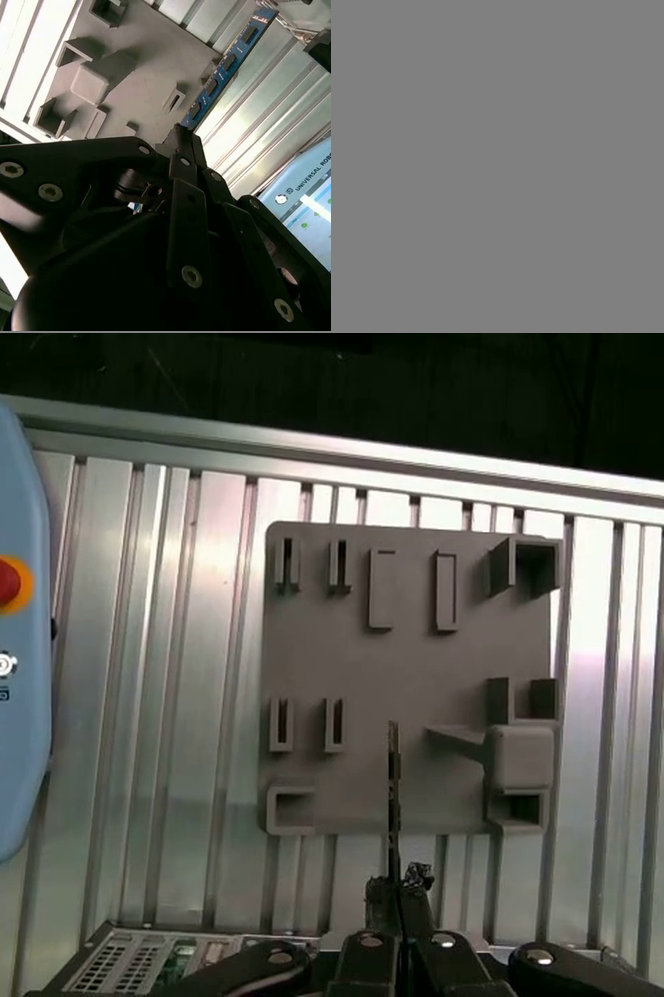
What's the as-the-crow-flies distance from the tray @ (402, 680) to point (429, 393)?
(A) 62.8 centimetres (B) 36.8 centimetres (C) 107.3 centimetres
(C) 107.3 centimetres
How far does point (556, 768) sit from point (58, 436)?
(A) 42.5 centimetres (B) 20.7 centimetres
(A) 42.5 centimetres
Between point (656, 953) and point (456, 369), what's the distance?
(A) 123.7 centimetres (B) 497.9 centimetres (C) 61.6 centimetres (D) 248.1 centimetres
(A) 123.7 centimetres
